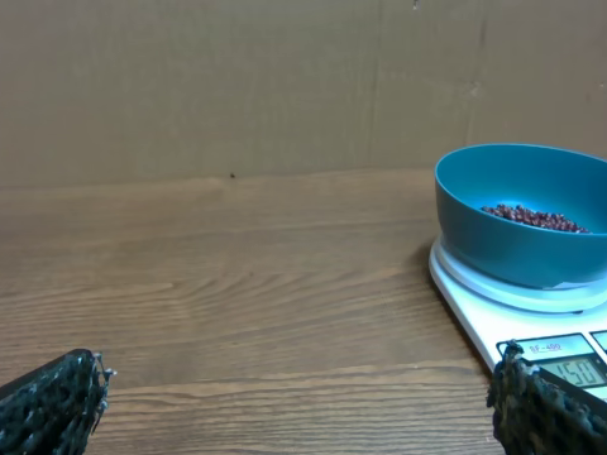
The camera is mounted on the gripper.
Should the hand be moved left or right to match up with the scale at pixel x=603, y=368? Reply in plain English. In this image, the scale at pixel x=603, y=368 sits on the gripper's right.
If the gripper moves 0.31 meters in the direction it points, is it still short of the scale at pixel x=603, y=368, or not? nope
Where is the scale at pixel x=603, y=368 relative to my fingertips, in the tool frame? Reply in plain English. The hand-frame displacement from the fingertips to the scale at pixel x=603, y=368 is 0.202 meters right, 0.131 meters down and 0.133 meters forward.
